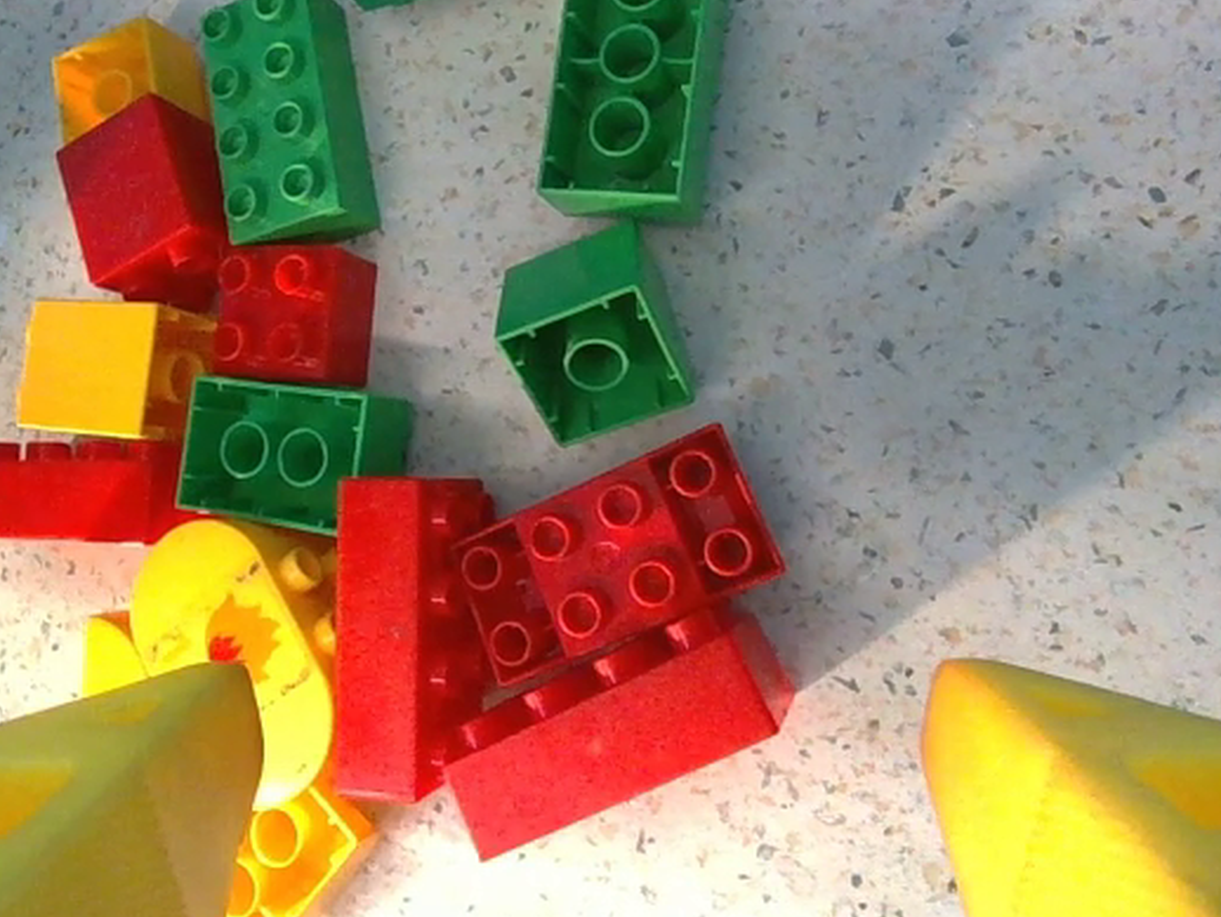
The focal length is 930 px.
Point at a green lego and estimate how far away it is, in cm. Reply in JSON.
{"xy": [286, 116], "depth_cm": 22.2}
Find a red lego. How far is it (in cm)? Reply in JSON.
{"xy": [696, 689], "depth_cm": 16.4}
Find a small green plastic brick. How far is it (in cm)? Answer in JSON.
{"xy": [585, 328], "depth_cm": 19.0}
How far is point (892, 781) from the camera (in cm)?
18.1
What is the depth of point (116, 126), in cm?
22.3
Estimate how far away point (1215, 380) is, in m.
0.172
